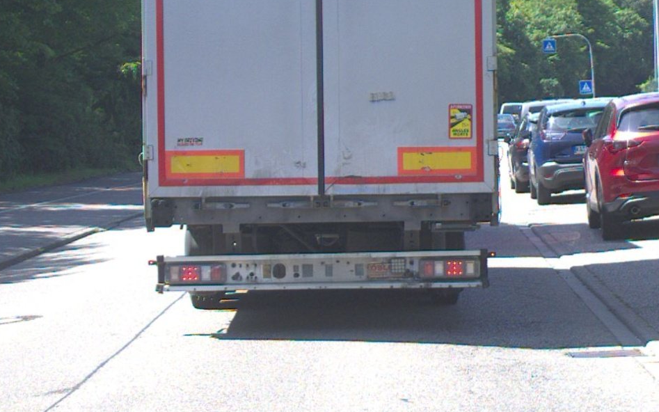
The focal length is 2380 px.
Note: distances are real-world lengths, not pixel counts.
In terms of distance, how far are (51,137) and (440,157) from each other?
48.7 meters

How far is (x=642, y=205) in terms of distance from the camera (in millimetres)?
27093

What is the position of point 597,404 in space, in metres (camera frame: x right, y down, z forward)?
(1.47, 1.08, 13.04)

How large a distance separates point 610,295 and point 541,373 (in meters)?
6.38

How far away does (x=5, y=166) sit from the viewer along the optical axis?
5451 centimetres

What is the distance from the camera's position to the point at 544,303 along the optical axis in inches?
786

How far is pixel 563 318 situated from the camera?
730 inches

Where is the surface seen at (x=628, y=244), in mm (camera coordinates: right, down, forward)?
(3387, 434, 27019)

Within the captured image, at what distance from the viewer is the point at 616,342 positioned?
16.8 metres

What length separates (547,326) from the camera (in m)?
18.1

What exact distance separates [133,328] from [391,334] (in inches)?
92.2

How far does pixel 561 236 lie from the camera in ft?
97.6

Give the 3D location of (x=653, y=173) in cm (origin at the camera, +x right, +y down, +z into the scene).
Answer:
(366, -36, 2693)

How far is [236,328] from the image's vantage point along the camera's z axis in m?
17.6

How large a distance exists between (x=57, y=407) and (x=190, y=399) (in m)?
0.76

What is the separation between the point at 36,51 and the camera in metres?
58.6

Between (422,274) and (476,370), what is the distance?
6.75 feet
